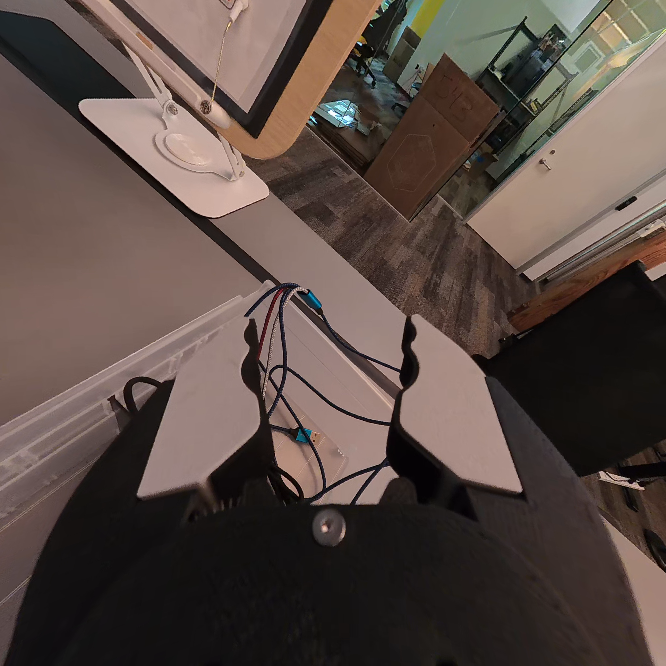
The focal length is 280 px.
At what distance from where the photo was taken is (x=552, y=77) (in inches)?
162.05

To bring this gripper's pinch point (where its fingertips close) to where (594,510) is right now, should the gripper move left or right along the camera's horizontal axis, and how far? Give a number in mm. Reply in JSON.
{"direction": "right", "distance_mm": 54}

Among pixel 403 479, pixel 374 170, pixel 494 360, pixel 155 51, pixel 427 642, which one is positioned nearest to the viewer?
pixel 427 642

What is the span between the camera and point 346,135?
2.517m

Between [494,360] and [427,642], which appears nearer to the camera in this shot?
[427,642]

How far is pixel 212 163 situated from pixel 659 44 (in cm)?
384.4

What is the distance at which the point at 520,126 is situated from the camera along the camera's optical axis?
4.556m

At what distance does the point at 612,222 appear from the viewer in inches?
114.90

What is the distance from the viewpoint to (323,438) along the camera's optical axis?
321 millimetres

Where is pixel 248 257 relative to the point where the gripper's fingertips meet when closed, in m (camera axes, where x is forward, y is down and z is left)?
(0.250, -0.100, 0.118)

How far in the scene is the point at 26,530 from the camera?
0.180 meters

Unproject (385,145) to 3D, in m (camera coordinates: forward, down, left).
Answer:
(2.321, -1.560, -0.439)

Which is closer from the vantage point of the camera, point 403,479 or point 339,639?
point 339,639

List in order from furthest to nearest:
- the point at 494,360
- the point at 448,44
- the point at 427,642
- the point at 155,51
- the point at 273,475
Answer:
the point at 448,44 > the point at 494,360 > the point at 155,51 > the point at 273,475 > the point at 427,642

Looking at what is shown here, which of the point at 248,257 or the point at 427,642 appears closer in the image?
the point at 427,642

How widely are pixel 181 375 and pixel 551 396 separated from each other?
0.804 metres

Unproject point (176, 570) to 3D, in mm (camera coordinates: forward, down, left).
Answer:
(45, 38, 25)

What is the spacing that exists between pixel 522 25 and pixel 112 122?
653.4cm

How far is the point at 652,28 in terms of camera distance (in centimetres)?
288.4

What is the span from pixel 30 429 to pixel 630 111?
4155mm

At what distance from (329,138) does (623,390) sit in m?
2.795

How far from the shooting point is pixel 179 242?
347mm

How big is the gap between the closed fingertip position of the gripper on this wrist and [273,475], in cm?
17.6

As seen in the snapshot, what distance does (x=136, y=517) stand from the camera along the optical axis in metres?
0.055

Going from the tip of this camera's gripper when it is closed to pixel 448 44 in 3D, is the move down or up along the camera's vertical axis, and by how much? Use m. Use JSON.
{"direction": "up", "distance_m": 4.777}

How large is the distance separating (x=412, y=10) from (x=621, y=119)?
165.56 inches

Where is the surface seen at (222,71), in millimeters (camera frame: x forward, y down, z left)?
(270, -253, 107)
